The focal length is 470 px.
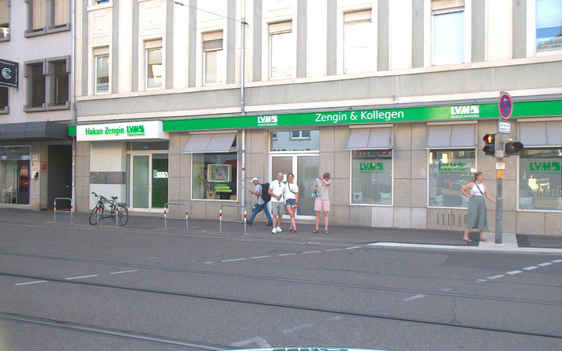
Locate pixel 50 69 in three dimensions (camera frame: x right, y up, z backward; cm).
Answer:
(-1095, 459, -2205)

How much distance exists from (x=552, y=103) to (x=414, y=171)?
4234 mm

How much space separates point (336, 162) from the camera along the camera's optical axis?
16198 mm

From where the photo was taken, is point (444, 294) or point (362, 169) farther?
point (362, 169)

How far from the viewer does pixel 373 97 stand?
620 inches

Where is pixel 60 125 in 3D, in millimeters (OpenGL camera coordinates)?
(-10380, 2055, -21814)

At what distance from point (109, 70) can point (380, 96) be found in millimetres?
12048

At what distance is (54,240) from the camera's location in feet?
42.4

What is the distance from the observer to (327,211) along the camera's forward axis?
46.6 feet

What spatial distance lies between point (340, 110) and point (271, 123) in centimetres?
248

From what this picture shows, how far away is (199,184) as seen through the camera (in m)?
18.8

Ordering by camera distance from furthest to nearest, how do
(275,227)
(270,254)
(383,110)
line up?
(383,110) > (275,227) > (270,254)

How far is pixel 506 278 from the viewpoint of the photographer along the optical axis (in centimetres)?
795

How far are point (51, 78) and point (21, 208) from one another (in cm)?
617

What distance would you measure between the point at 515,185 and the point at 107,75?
17.0 metres

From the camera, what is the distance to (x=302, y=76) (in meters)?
16.8

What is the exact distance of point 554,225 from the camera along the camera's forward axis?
44.3 feet

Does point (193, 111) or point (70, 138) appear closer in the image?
point (193, 111)

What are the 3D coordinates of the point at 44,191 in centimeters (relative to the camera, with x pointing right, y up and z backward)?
(-1138, -83, -2235)

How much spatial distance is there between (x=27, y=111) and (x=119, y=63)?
232 inches

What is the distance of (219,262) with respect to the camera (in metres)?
9.28

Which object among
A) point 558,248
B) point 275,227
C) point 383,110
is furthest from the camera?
point 383,110

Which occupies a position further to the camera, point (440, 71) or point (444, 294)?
point (440, 71)
